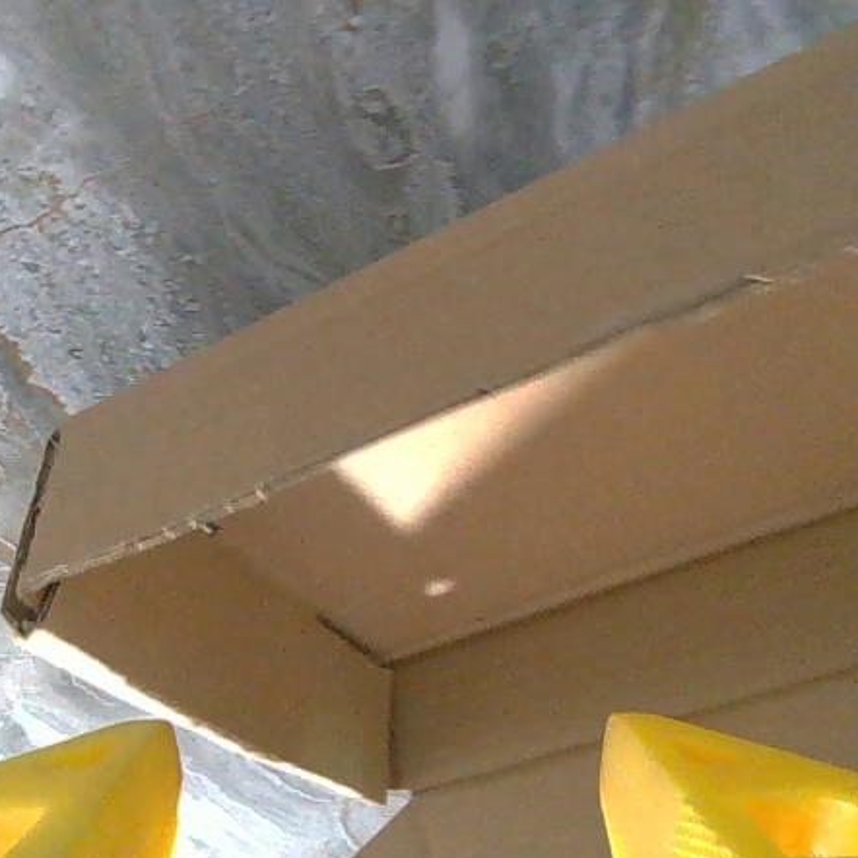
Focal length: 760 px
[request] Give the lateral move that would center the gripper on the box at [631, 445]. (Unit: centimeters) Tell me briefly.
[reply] Around 6.7 cm to the right.
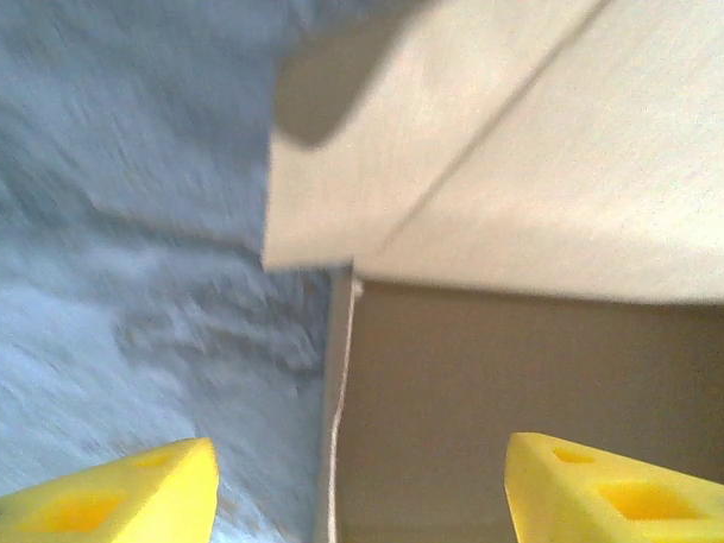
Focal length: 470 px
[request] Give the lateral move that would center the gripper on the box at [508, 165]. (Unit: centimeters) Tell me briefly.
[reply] Around 3.8 cm to the right.
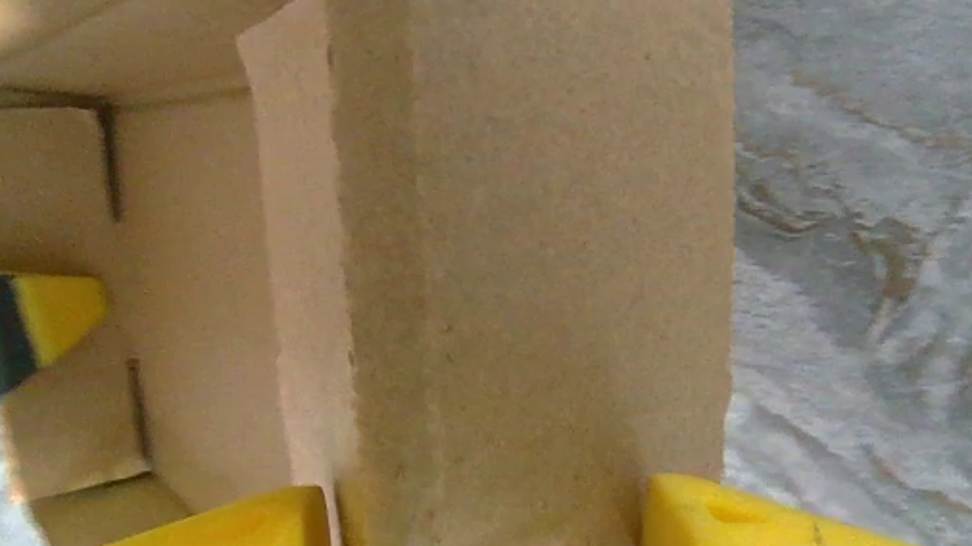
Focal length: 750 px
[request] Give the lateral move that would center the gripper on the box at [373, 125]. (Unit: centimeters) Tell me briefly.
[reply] Around 1.1 cm to the left.
